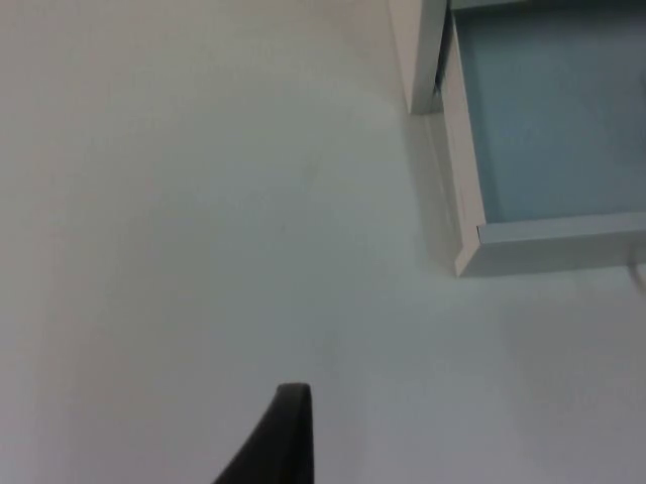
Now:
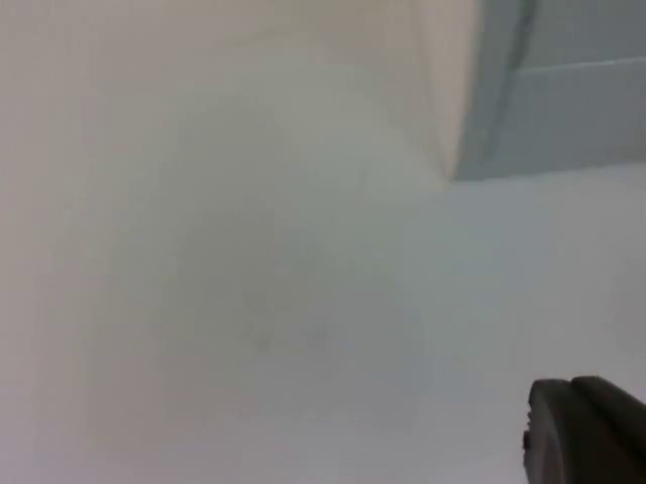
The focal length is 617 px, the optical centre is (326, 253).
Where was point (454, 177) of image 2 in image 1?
[412, 113]
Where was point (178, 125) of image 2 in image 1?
[214, 90]
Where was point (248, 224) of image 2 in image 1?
[270, 150]
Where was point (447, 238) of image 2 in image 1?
[410, 151]
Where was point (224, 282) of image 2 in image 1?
[255, 188]
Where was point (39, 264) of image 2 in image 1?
[119, 183]
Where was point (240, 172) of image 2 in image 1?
[262, 118]
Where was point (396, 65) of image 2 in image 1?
[367, 46]
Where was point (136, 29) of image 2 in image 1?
[179, 30]
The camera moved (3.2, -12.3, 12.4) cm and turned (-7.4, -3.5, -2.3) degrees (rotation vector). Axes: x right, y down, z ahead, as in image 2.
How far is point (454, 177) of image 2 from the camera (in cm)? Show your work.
In image 1: (412, 113)
Lens distortion: small
With the camera's turn undone = (412, 113) rotated by (7.4, 3.5, 2.3) degrees = (462, 29)
Disparity in y = 29 − 177 = -148 px
Pixels from centre = 29 − 253 = -224 px
Depth = (focal length × move down − pixels from centre × move ahead) ÷ disparity = (617 × (-12.3) − (-224) × 12.4) ÷ (-148) = (-7589.1 − (-2777.6)) ÷ (-148) = -4811.5 ÷ (-148) = 32.5 cm
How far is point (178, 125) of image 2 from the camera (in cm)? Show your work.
In image 1: (214, 90)
Lens distortion: small
With the camera's turn undone = (214, 90) rotated by (7.4, 3.5, 2.3) degrees = (257, -1)
Disparity in y = -1 − 125 = -126 px
Pixels from centre = -1 − 253 = -254 px
Depth = (focal length × move down − pixels from centre × move ahead) ÷ disparity = (617 × (-12.3) − (-254) × 12.4) ÷ (-126) = (-7589.1 − (-3149.6)) ÷ (-126) = -4439.5 ÷ (-126) = 35.2 cm
